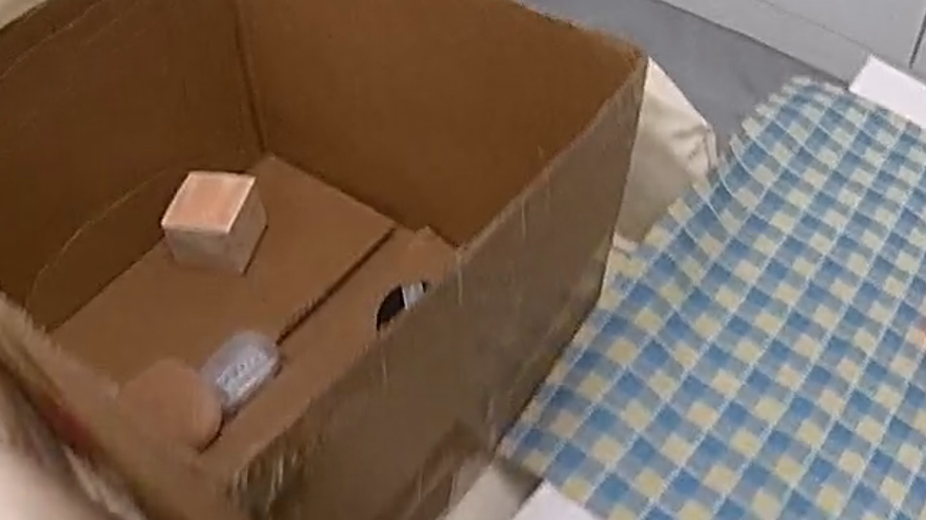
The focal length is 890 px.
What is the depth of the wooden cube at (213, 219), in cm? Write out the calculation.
True span ≈ 6.8 cm
Opposite edges: (165, 212), (265, 227)
Span in the image = √((265 - 165)² + (227 - 212)²) = 101 px
Depth = focal length × true span / span in the image = 890 × 6.8 / 101 = 59.9 cm
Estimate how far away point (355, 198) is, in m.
0.633
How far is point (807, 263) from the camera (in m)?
0.520
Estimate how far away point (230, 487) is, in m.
0.281
